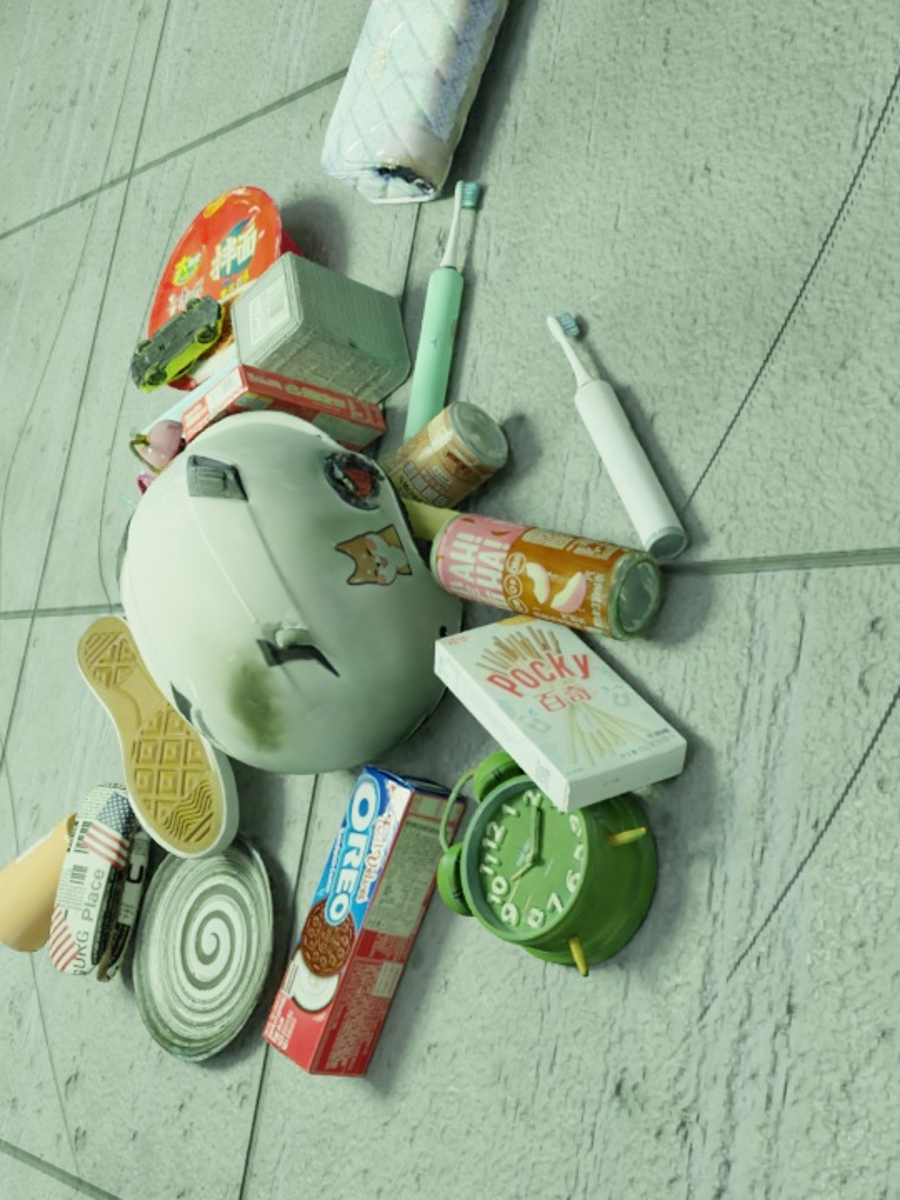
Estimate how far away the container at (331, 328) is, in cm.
121.9
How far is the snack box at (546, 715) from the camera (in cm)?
94.4
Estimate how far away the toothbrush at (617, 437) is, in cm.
100.9
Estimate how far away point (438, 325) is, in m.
1.16
